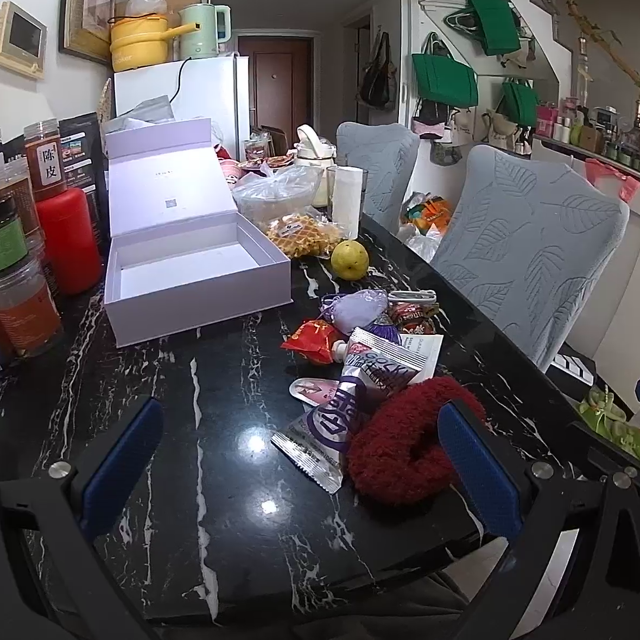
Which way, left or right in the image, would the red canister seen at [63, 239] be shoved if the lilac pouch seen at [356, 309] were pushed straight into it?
Left.
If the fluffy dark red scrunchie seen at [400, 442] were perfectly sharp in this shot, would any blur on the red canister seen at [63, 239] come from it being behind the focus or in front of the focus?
Behind the focus.
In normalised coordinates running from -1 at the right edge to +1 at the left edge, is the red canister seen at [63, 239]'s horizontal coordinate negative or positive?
Positive.
